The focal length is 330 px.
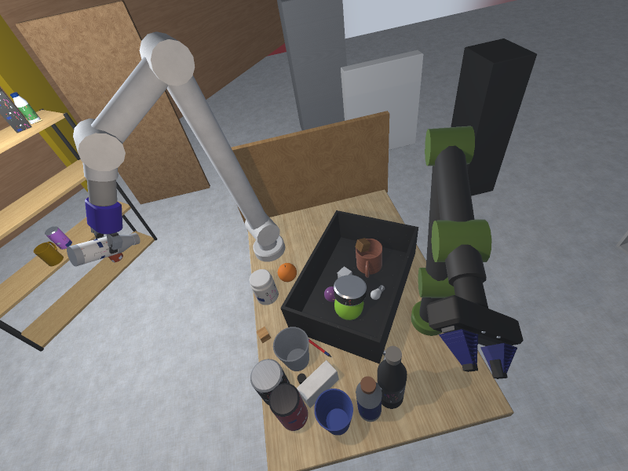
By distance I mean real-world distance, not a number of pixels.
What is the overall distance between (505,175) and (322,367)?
78.56 inches

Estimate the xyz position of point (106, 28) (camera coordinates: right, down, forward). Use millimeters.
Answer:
(-1095, -1091, 1735)

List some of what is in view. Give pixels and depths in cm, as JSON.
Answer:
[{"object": "jar", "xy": [264, 286], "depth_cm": 92.7}, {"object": "block", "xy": [318, 383], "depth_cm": 76.1}, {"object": "bottle", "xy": [97, 249], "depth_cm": 76.5}, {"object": "mug", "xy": [370, 262], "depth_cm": 97.1}]

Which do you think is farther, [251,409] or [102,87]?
[102,87]

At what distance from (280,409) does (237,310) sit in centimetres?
112.8

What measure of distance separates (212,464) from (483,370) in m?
1.100

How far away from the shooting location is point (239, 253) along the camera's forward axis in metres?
2.026

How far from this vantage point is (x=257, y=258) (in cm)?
112.1

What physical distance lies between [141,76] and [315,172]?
0.629 metres

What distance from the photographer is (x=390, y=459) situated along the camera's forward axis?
1211 millimetres

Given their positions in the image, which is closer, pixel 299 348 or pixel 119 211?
pixel 119 211

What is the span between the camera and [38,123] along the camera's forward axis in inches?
60.56

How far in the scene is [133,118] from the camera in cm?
66.7

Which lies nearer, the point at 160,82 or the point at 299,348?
the point at 160,82

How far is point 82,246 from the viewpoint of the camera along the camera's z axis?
748 millimetres

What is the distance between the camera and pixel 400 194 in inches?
86.23

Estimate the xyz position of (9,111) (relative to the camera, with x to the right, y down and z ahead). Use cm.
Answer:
(-133.5, -54.3, 144.5)

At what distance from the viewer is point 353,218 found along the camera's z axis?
1.041 m
